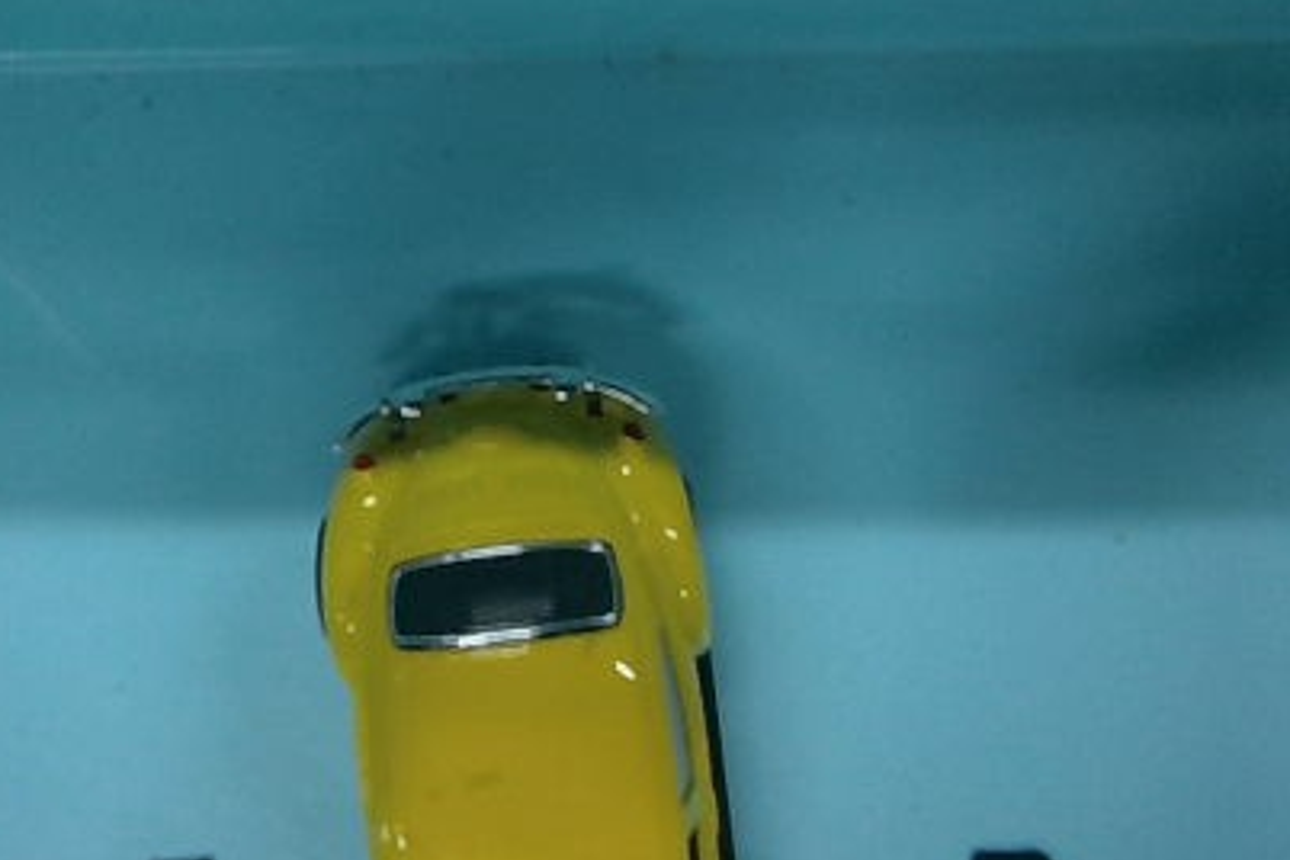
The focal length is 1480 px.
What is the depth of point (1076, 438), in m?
0.19
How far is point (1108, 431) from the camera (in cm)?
19.0
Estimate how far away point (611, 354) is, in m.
0.20
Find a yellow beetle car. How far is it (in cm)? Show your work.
Pixel: (511, 582)
Edges: (364, 792), (717, 743)
Size in the image = sqrt((717 - 364)^2 + (792 - 743)^2) = 356 px
Physical size: about 4.1 cm
Distance = focal length * physical size / size in the image = 1480 * 4.1 / 356 = 17.0 cm
